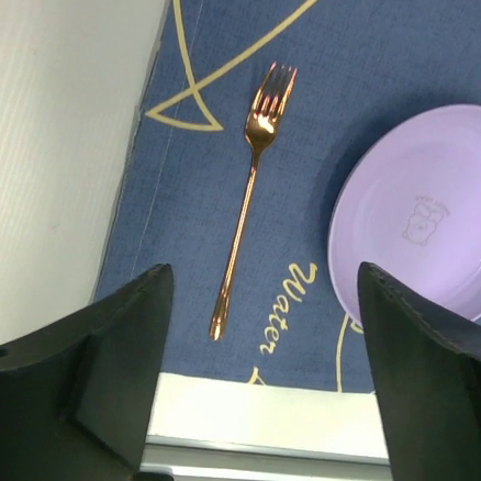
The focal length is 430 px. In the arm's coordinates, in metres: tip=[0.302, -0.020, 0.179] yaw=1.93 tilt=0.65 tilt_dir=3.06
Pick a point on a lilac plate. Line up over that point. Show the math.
Lilac plate: pixel (439, 205)
Spot straight below the gripper: (196, 182)
Offset right in the image ≈ 0.201 m
Offset up in the image ≈ -0.035 m
Image right, in the arm's axes = (cos(yaw), sin(yaw)) = (cos(1.93), sin(1.93)) = (-0.352, 0.936)
Image up, in the arm's axes = (-sin(yaw), cos(yaw)) = (-0.936, -0.352)
Move = offset right * image right + offset up * image up = 0.201 * (-0.352, 0.936) + (-0.035) * (-0.936, -0.352) = (-0.038, 0.200) m
New position = tip + move = (0.302, -0.020) + (-0.038, 0.200) = (0.264, 0.180) m
Distance to move = sqrt((-0.038)^2 + 0.200^2) = 0.204 m
Already lined up (within 0.02 m)? 0.204 >= 0.02, so no
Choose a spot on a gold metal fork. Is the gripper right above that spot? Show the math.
Gold metal fork: pixel (264, 118)
Spot straight below the gripper: (196, 182)
Offset right in the image ≈ 0.048 m
Offset up in the image ≈ 0.042 m
Image right, in the arm's axes = (cos(yaw), sin(yaw)) = (cos(1.93), sin(1.93)) = (-0.352, 0.936)
Image up, in the arm's axes = (-sin(yaw), cos(yaw)) = (-0.936, -0.352)
Move = offset right * image right + offset up * image up = 0.048 * (-0.352, 0.936) + 0.042 * (-0.936, -0.352) = (-0.056, 0.030) m
New position = tip + move = (0.302, -0.020) + (-0.056, 0.030) = (0.246, 0.010) m
Distance to move = sqrt((-0.056)^2 + 0.030^2) = 0.064 m
Lined up (within 0.02 m)? 0.064 >= 0.02, so no
